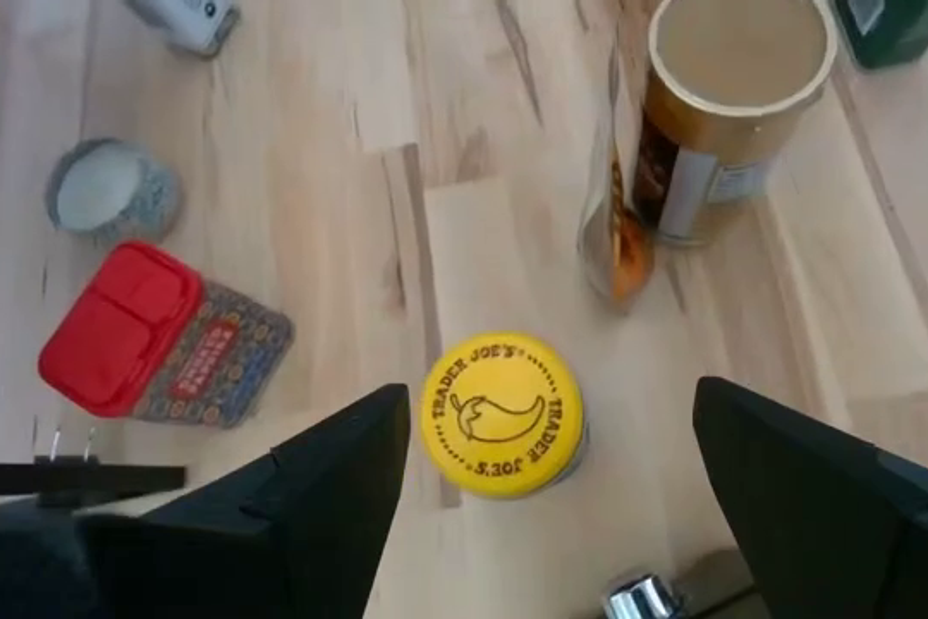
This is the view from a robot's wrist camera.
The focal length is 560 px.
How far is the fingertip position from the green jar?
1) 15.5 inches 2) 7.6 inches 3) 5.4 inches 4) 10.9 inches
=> 4) 10.9 inches
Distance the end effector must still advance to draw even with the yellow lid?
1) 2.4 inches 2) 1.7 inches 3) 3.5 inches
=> 2) 1.7 inches
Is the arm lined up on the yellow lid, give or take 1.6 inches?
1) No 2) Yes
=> 2) Yes
